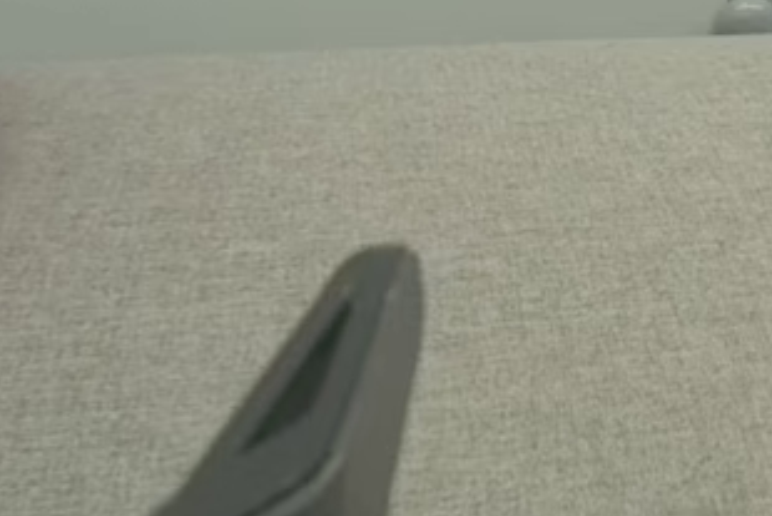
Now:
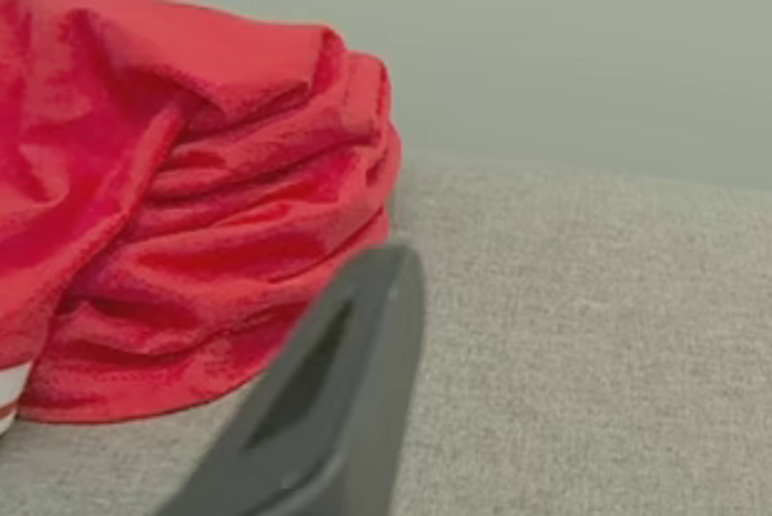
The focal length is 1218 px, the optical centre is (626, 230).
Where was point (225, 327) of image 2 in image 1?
out of view
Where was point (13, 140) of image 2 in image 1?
out of view
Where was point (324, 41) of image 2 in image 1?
out of view
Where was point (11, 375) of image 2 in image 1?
out of view
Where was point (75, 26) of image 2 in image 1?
out of view
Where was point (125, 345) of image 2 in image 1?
out of view
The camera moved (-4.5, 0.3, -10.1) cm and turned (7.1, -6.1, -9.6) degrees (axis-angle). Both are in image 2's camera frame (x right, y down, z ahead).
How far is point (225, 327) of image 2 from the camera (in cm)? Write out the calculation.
Match in image 1: out of view, so can't triangulate
Estimated depth ≈ 31.8 cm
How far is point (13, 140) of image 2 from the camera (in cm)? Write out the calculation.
Match in image 1: out of view, so can't triangulate
Estimated depth ≈ 31.6 cm
